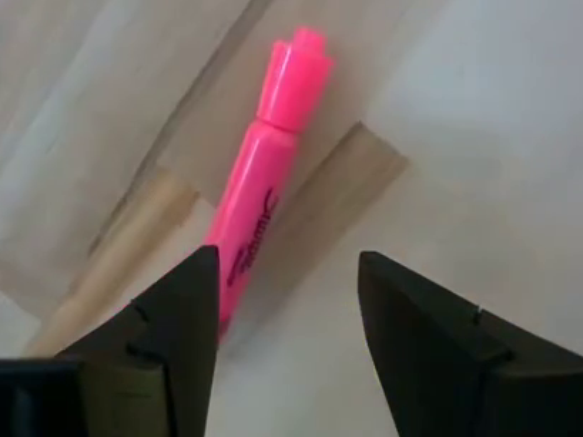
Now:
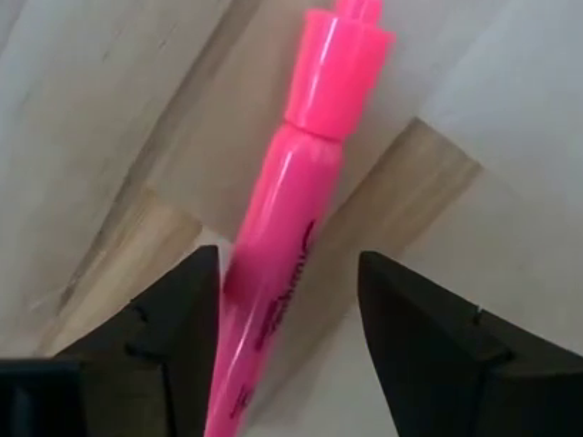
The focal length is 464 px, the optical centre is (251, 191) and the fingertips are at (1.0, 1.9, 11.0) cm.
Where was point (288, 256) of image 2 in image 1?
[254, 214]
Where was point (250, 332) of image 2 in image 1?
[225, 270]
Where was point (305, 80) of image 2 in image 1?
[270, 89]
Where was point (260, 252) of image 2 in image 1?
[235, 212]
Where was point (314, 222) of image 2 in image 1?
[273, 188]
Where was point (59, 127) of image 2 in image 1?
[101, 119]
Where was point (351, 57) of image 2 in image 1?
[301, 74]
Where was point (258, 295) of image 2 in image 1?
[232, 242]
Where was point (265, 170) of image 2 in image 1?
[241, 152]
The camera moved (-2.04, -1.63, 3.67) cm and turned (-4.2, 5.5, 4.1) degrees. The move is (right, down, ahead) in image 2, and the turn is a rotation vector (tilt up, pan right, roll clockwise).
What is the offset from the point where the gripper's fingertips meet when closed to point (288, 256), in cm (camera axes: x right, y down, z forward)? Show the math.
Same point in image 1: (254, 214)
Lens distortion: small
Corrected for the turn = (254, 214) rotated by (4.2, -5.5, -4.1) degrees = (210, 181)
Parallax in x = 210 - 288 = -78 px
Pixels from centre = 210 - 251 = -41 px
Depth = (focal length * move right - pixels from centre * move ahead) / parallax = (464 * (-2.04) - (-41) * 3.67) / (-78) = (-946.56 - (-150.47)) / (-78) = -796.09 / (-78) = 10.2 cm
Right of the camera = (x - centre x) * depth / focal length = (288 - 251) * 10.2 / 464 = 0.8 cm
Down from the camera = (y - centre y) * depth / focal length = (256 - 191) * 10.2 / 464 = 1.4 cm
Offset = (right, down, depth) - fingertips = (0.8, 1.4, 10.2) - (1.0, 1.9, 11.0) = (-0.2, -0.5, -0.8) cm
Between the fingers? yes
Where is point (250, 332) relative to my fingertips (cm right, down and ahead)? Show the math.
Same point in image 1: (225, 270)
Lens distortion: small
Corrected for the turn = (225, 270) rotated by (4.2, -5.5, -4.1) degrees = (185, 239)
Parallax in y = 239 - 332 = -93 px
Pixels from centre = 239 - 191 = 48 px
Depth = (focal length * move down - pixels from centre * move ahead) / parallax = (464 * (-1.63) - 48 * 3.67) / (-93) = (-756.32 - 176.16) / (-93) = -932.48 / (-93) = 10.0 cm
Right of the camera = (x - centre x) * depth / focal length = (250 - 251) * 10.0 / 464 = 0.0 cm
Down from the camera = (y - centre y) * depth / focal length = (332 - 191) * 10.0 / 464 = 3.0 cm
Offset = (right, down, depth) - fingertips = (0.0, 3.0, 10.0) - (1.0, 1.9, 11.0) = (-1.0, 1.1, -1.0) cm
Between the fingers? yes
